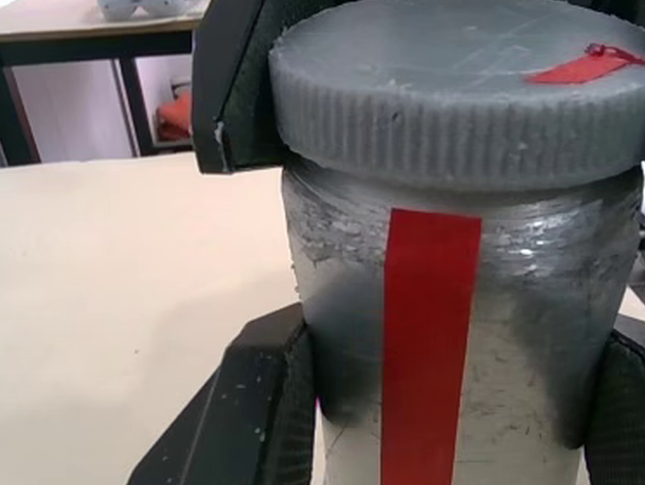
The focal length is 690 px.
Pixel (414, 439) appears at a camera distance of 8.1 cm.
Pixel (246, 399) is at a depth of 7.0 cm.
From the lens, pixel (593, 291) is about 7.4 cm away.
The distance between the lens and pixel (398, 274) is 7.2 cm.
